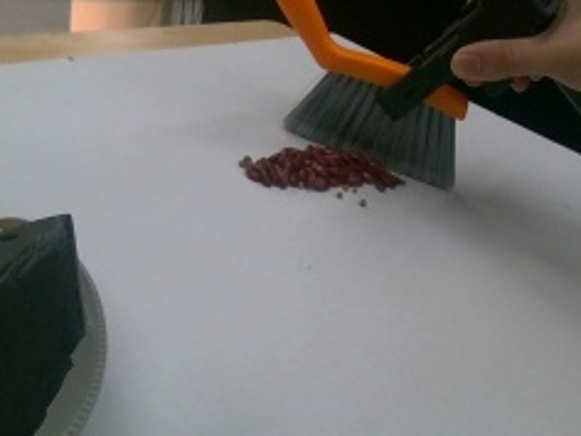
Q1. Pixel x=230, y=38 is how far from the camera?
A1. About 64 cm

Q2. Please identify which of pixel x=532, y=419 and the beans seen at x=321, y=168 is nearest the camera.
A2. Pixel x=532, y=419

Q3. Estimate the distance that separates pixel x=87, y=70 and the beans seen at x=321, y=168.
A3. About 21 cm

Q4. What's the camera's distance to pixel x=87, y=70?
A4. About 44 cm

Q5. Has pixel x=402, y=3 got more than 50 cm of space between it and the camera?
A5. Yes

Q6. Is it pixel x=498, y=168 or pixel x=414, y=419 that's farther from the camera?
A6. Pixel x=498, y=168

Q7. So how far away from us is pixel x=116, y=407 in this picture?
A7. About 20 cm

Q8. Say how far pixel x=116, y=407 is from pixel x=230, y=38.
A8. About 52 cm

